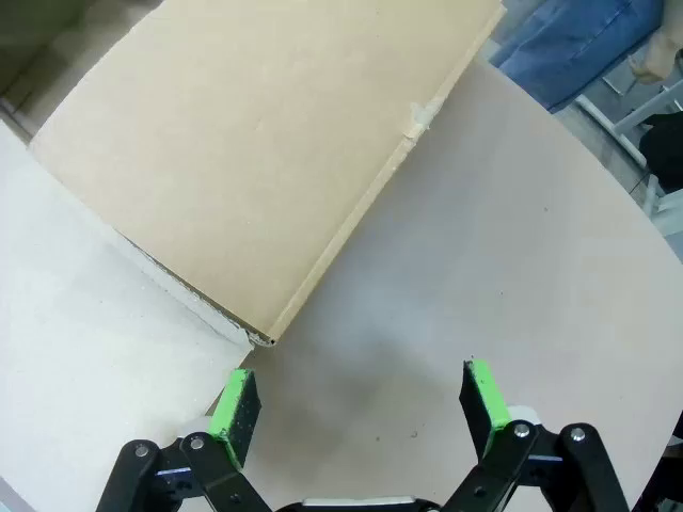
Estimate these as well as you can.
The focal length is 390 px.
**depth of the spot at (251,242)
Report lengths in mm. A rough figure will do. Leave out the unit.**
140

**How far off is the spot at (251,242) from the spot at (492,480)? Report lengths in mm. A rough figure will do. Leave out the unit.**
110

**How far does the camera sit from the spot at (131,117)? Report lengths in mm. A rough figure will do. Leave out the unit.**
118

